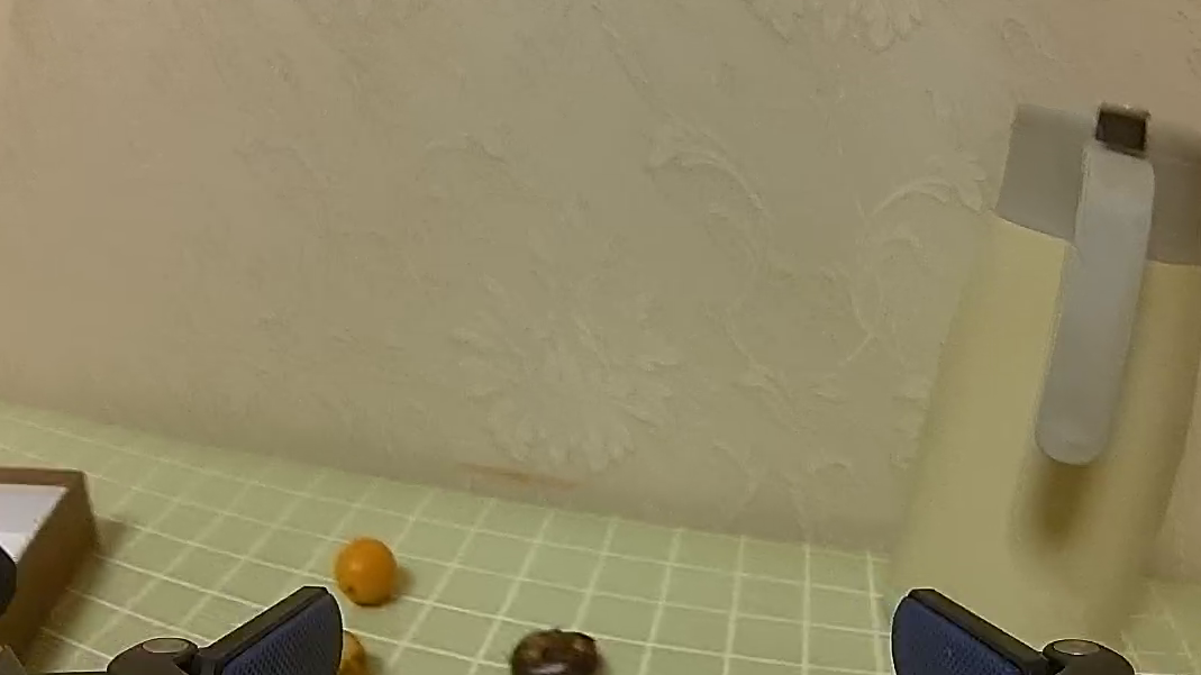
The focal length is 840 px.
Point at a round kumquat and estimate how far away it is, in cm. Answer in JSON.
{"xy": [367, 571], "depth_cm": 39.7}
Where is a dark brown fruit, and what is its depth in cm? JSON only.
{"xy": [556, 667], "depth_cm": 34.8}
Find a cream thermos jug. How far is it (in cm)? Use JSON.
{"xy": [1082, 403], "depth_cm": 26.1}
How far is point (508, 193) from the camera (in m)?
0.47
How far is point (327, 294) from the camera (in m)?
0.51
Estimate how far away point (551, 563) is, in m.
0.45
